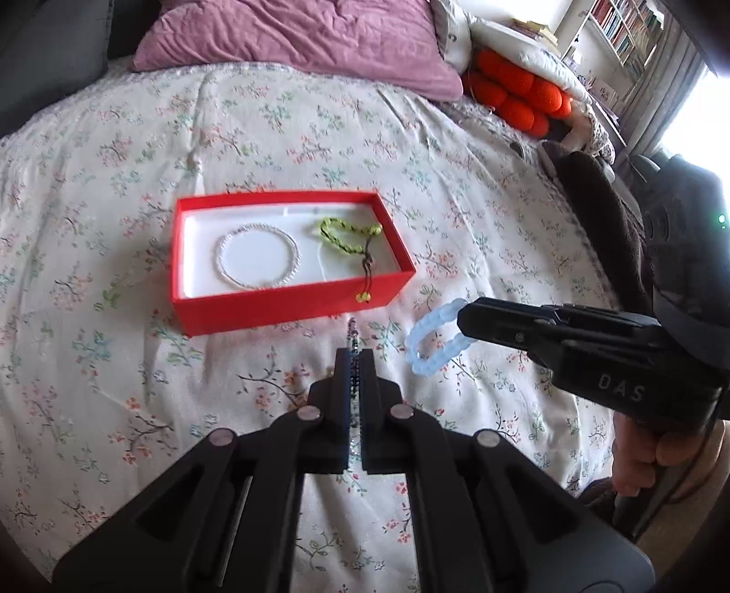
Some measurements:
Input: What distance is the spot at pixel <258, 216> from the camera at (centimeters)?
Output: 21.9 cm
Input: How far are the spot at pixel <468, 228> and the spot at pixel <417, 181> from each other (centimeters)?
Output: 9.6 cm
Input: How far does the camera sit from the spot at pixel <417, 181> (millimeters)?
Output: 365 mm
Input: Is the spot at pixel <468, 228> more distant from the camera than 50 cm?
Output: No
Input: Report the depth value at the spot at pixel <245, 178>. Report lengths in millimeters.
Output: 277 mm
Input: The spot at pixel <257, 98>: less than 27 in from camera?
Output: Yes
